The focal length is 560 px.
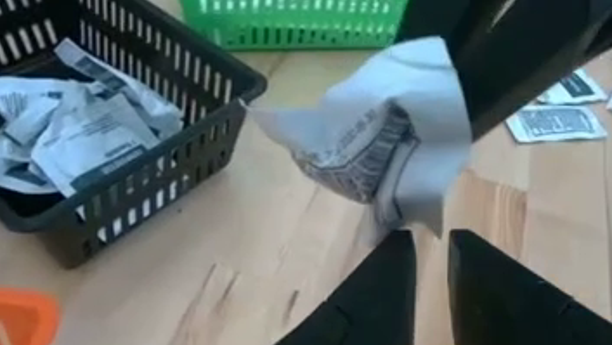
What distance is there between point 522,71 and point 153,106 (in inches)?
7.93

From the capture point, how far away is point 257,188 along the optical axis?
0.280 meters

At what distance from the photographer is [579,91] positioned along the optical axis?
352mm

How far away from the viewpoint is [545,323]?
6.5 cm

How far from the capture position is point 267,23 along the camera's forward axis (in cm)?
33.6

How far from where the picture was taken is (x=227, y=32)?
33.7 cm

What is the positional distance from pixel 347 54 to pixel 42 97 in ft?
0.577

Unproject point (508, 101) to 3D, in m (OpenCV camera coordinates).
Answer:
(0.032, -0.011, 0.086)

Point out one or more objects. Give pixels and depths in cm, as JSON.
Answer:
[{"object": "crumpled white packet", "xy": [387, 129], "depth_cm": 8.5}]

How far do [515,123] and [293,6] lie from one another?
0.488ft

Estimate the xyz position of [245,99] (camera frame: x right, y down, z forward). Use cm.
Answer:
(-2.5, -3.1, 24.3)

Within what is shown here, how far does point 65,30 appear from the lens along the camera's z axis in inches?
13.04

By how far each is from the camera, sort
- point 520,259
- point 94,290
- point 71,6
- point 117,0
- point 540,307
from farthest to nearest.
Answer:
1. point 71,6
2. point 117,0
3. point 520,259
4. point 94,290
5. point 540,307

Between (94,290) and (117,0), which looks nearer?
(94,290)

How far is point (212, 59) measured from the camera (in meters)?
0.264

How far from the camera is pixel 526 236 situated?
0.269 meters

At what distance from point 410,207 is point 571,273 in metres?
0.200

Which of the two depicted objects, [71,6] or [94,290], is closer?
[94,290]
